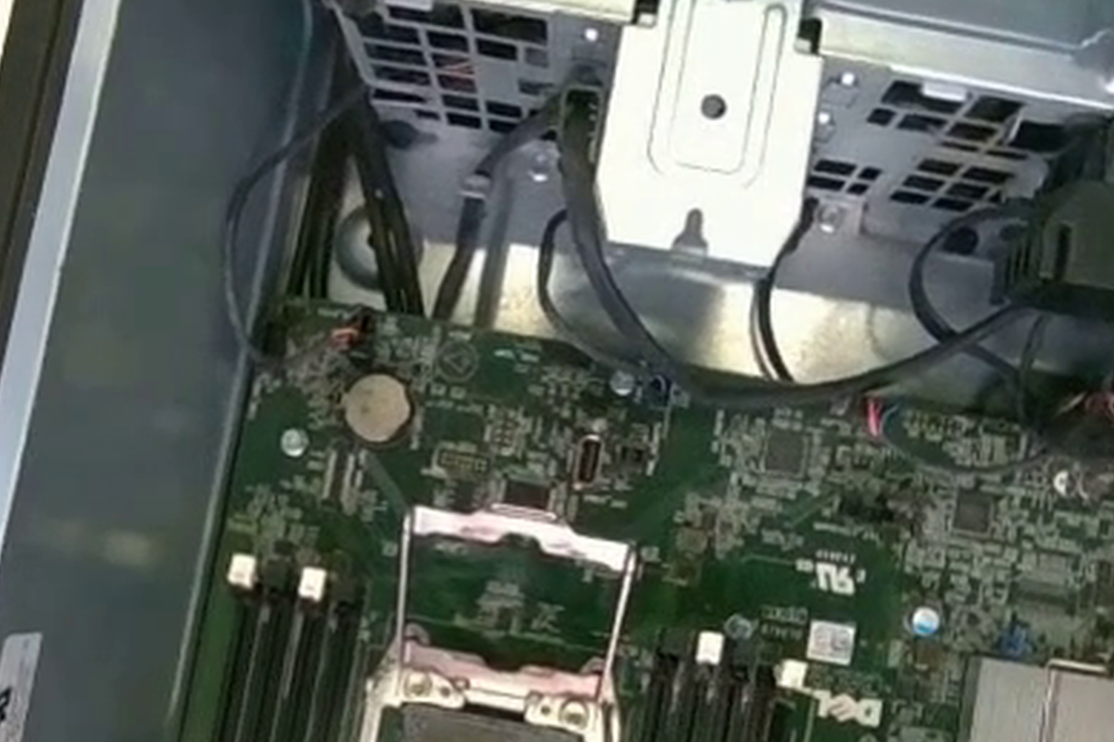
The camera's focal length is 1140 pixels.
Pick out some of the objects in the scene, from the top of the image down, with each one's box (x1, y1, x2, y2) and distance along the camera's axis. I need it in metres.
black cable: [432, 92, 558, 321], 0.335 m
black cable: [753, 198, 819, 384], 0.347 m
black cable: [908, 203, 1028, 381], 0.330 m

